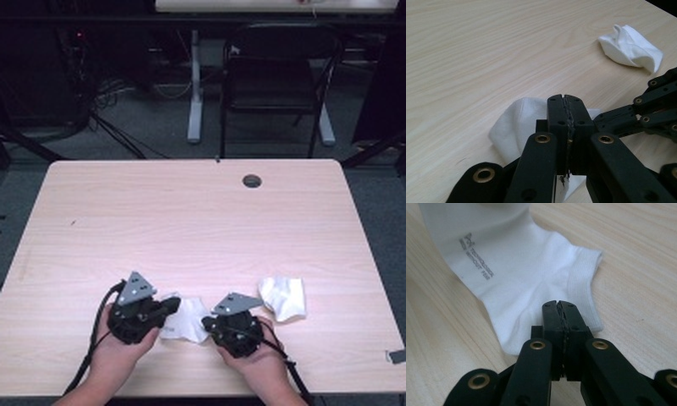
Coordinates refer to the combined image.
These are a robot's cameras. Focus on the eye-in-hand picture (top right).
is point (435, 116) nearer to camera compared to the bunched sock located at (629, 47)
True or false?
true
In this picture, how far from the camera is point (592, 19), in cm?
approx. 33.6 centimeters
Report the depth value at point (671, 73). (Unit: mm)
approx. 163 millimeters
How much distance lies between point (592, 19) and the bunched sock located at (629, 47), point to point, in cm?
approx. 11.2 centimeters
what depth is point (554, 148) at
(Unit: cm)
approx. 6.5 centimeters
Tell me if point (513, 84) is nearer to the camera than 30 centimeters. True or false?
true
